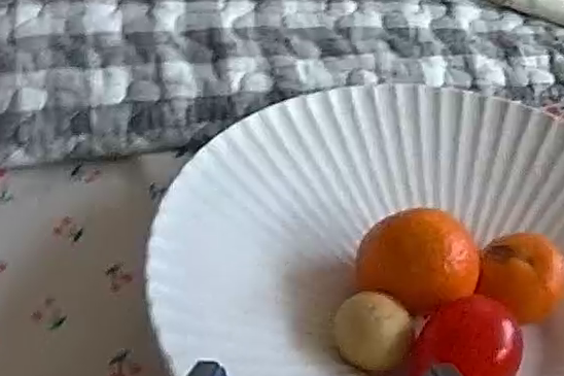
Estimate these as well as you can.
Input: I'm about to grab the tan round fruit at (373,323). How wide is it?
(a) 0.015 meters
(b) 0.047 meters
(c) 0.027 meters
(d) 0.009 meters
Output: (c)
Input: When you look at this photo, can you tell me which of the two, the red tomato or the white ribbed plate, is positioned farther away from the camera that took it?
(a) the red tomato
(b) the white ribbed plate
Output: (b)
